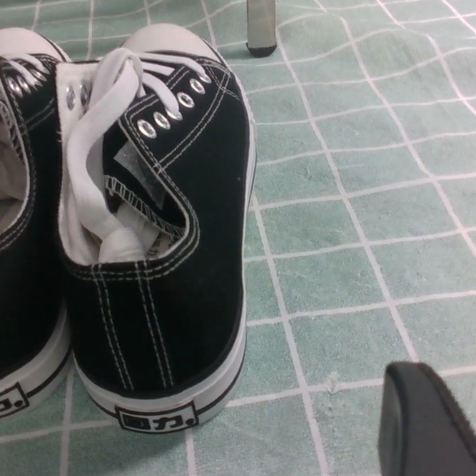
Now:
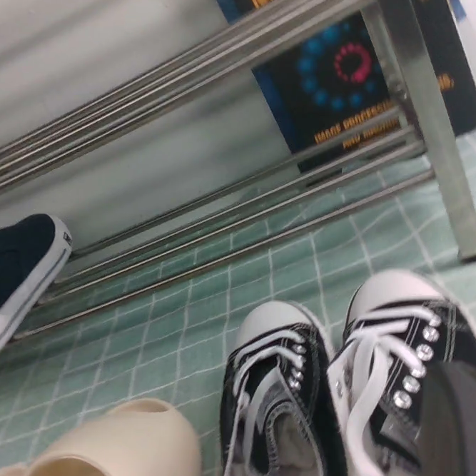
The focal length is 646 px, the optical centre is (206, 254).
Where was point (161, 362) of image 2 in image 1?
out of view
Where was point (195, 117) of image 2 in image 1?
out of view
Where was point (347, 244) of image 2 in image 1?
[131, 14]
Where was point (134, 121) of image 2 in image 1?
out of view
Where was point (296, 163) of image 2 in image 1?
out of view
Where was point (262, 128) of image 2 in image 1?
out of view
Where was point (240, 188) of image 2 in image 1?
out of view
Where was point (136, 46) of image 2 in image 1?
out of view
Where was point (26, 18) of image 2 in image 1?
out of view
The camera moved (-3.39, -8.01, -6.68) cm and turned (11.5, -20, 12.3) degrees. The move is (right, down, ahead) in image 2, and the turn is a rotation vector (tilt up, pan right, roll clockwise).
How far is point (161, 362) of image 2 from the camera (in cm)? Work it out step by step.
Same point in image 1: out of view, so can't triangulate
Depth ≈ 58.8 cm
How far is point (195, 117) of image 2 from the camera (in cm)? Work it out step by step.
Same point in image 1: out of view, so can't triangulate
Depth ≈ 76.9 cm
